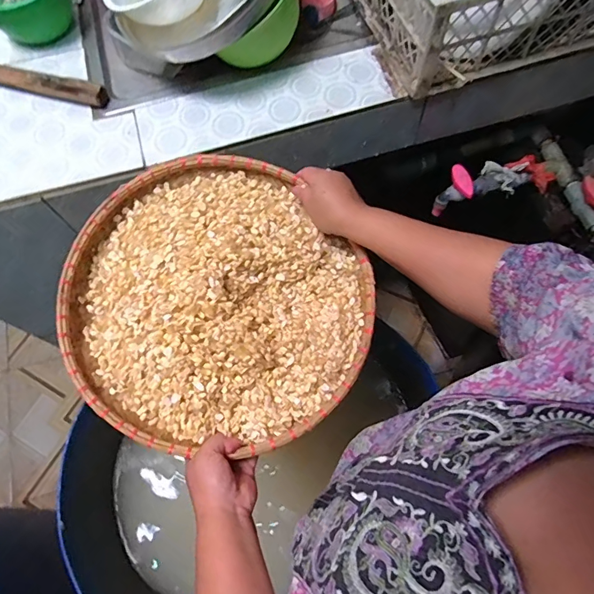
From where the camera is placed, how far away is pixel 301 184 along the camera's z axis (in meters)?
0.544

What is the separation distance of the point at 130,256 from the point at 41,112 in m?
0.282

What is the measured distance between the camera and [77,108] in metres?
0.610

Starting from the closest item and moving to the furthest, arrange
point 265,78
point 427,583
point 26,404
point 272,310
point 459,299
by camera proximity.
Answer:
point 427,583 → point 459,299 → point 272,310 → point 265,78 → point 26,404

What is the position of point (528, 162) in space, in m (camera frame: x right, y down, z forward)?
(0.373, -0.216, 0.689)

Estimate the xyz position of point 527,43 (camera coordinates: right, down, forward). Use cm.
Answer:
(30.9, -34.0, 57.4)

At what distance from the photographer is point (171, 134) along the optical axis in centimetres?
58.7

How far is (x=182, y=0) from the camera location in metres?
0.552

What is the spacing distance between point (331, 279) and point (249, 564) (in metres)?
0.330

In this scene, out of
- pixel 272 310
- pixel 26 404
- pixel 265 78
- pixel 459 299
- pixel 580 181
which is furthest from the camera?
pixel 26 404

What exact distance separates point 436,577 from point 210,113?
0.581 meters

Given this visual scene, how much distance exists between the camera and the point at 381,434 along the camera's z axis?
0.456 meters

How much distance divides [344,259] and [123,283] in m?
0.278

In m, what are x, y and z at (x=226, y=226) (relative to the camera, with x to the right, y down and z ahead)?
(-0.090, -0.090, 0.542)

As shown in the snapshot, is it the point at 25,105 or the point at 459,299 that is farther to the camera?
the point at 25,105

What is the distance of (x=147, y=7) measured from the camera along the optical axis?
22.03 inches

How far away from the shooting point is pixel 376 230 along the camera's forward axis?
47.8 centimetres

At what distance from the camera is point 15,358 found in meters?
1.422

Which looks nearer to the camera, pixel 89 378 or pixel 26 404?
pixel 89 378

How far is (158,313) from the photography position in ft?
1.656

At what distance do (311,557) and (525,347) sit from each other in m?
0.225

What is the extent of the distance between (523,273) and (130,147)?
0.507 meters

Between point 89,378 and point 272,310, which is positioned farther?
point 272,310
